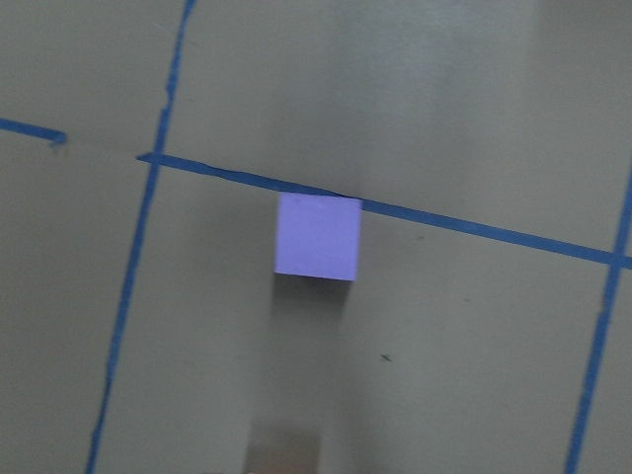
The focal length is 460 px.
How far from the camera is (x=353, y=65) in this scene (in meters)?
0.394

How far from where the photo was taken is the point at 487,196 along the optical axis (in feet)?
1.259

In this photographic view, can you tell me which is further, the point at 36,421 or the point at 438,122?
the point at 36,421

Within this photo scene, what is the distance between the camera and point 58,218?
0.415m

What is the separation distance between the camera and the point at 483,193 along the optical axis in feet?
1.260

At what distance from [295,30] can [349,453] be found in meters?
0.369

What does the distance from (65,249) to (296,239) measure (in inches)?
8.94

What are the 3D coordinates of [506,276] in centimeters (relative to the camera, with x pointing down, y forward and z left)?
(3.4, 38.2, -15.8)

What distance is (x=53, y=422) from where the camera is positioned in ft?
1.350

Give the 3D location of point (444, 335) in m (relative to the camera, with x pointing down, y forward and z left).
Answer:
(0.084, 0.385, -0.108)

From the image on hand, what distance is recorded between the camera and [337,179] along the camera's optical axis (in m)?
0.394

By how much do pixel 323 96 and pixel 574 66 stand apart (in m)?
0.211

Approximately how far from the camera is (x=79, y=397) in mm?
410

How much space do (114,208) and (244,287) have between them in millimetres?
138

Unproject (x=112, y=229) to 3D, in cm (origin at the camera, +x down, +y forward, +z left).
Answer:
(-0.5, 40.9, 18.4)

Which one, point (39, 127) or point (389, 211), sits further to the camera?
point (39, 127)

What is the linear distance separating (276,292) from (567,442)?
27.3 cm

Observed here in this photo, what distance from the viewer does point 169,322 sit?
1.326 feet

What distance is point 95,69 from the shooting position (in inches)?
16.26

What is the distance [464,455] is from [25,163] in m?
0.467

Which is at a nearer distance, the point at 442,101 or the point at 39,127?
the point at 442,101
